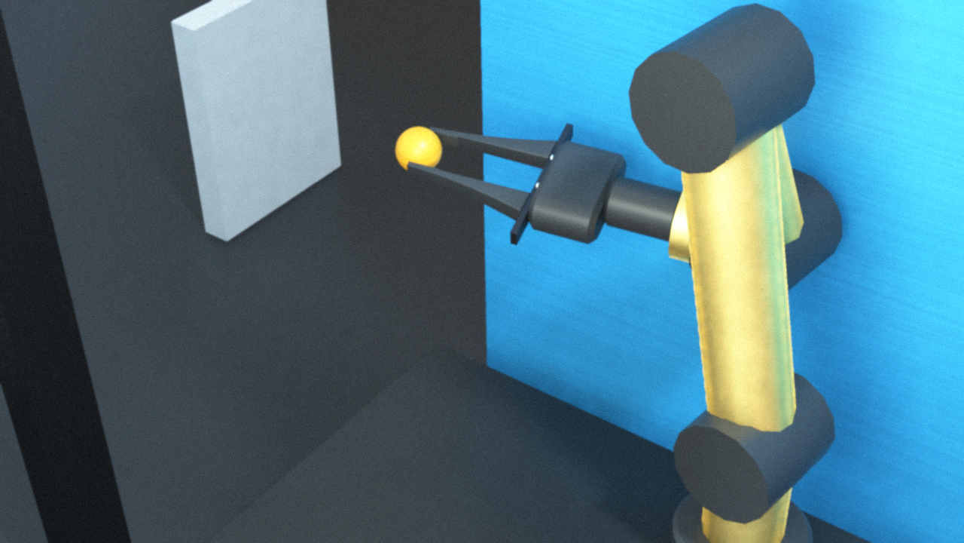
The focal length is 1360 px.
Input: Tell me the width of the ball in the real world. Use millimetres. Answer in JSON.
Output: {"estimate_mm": 39}
